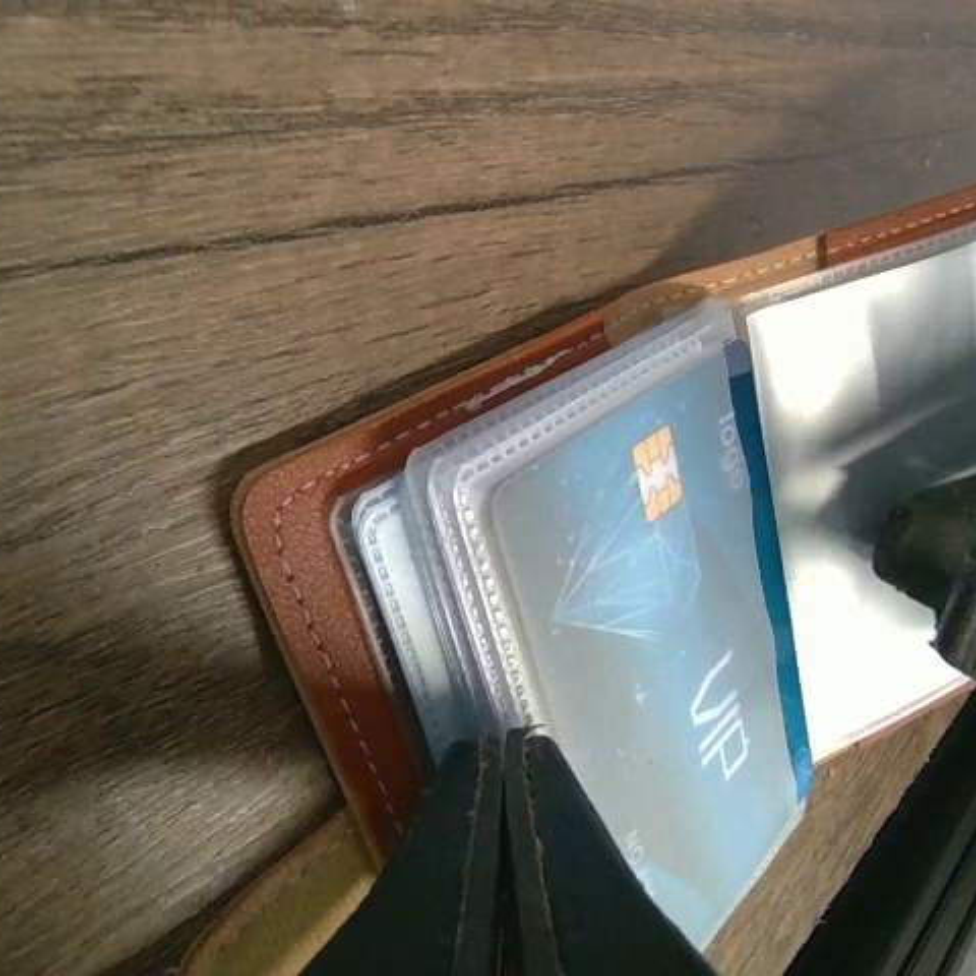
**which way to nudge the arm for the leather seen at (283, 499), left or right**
left

